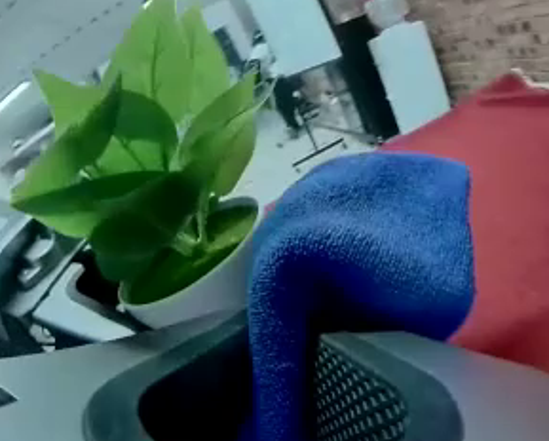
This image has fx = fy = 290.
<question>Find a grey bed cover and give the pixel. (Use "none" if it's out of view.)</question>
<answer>none</answer>
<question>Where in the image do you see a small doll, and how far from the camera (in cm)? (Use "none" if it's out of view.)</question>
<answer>none</answer>
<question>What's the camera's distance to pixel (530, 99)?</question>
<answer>About 27.4 cm.</answer>
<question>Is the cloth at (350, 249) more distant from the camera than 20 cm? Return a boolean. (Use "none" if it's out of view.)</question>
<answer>False</answer>
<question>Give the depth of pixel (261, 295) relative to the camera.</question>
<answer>About 9.7 cm.</answer>
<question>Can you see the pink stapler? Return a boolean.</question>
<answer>False</answer>
